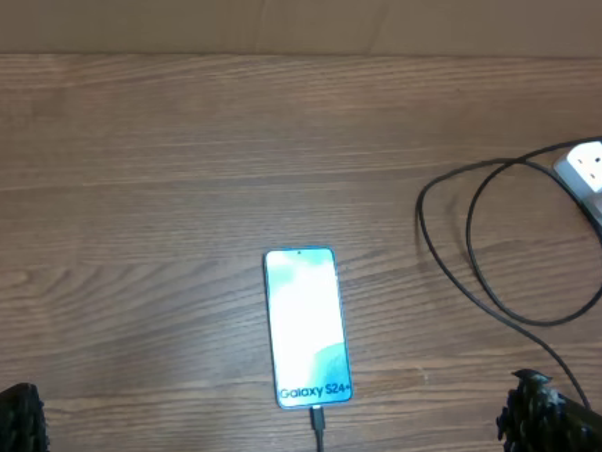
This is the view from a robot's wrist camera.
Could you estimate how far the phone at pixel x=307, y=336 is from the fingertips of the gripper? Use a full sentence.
The phone at pixel x=307, y=336 is located 36.4 cm from the end effector's fingertips.
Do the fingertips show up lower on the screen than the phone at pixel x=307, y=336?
Yes.
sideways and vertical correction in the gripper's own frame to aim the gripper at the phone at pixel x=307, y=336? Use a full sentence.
Move the gripper 4.7 cm to the right and 20.5 cm down.
